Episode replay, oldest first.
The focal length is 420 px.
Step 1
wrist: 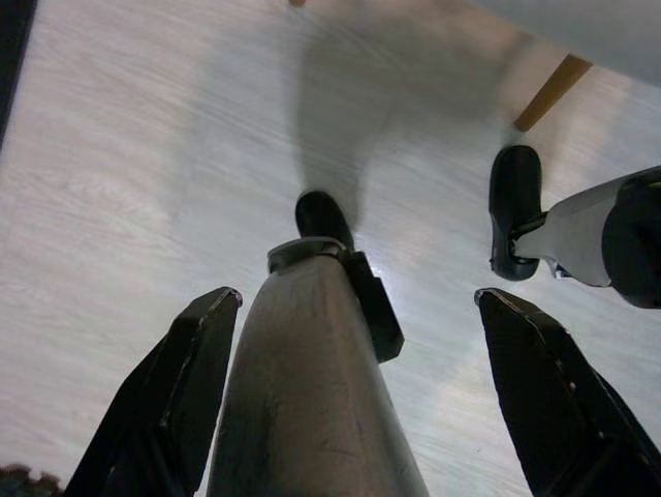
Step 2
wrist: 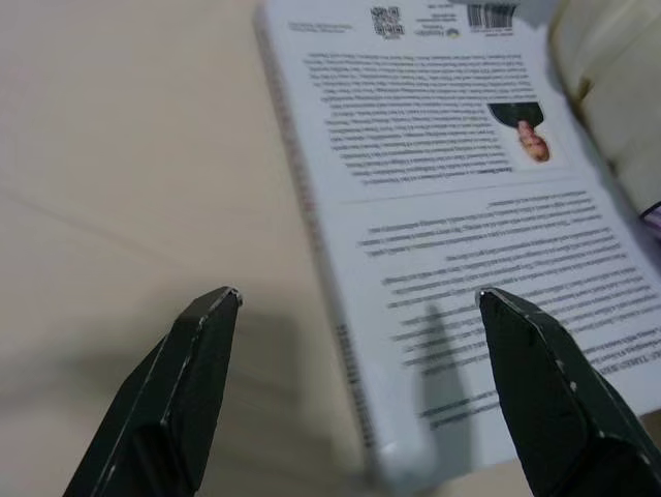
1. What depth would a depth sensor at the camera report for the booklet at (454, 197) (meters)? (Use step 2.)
About 0.158 meters
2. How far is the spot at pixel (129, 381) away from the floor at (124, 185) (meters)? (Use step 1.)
About 0.587 meters
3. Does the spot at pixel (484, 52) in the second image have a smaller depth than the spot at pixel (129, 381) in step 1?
Nope
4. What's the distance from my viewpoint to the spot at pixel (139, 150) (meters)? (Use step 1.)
About 0.582 meters
